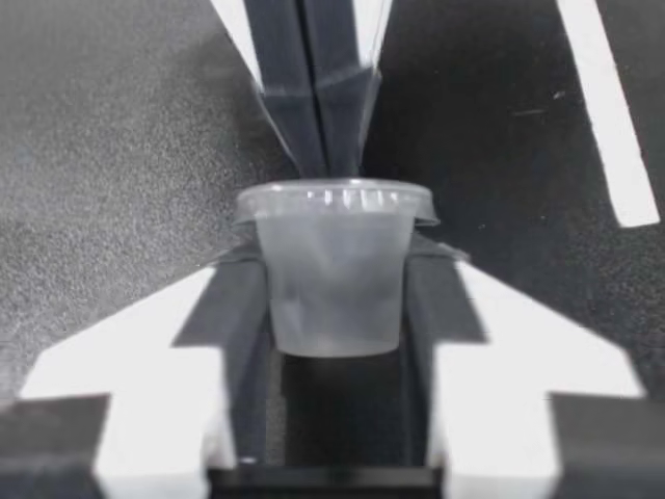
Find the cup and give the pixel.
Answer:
[333,287]

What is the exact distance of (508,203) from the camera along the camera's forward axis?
5.91 inches

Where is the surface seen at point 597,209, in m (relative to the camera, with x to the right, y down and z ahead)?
(0.059, -0.011, 0.145)

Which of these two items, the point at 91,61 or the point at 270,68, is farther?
the point at 91,61

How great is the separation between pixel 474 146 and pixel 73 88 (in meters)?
0.100

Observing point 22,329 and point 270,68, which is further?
point 22,329

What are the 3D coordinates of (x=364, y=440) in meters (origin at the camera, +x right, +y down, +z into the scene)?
(0.007, 0.039, 0.141)

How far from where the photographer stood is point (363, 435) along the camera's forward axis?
0.464ft

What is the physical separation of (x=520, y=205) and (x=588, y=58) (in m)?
0.037

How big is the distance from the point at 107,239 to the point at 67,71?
0.046 metres

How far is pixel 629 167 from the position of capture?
0.145 metres

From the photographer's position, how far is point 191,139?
16.0 cm

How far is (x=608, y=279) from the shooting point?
0.459 ft

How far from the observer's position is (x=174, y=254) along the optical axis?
0.509ft

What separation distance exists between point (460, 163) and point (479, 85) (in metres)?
0.020

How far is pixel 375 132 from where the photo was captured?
155 millimetres

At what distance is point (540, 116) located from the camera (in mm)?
153
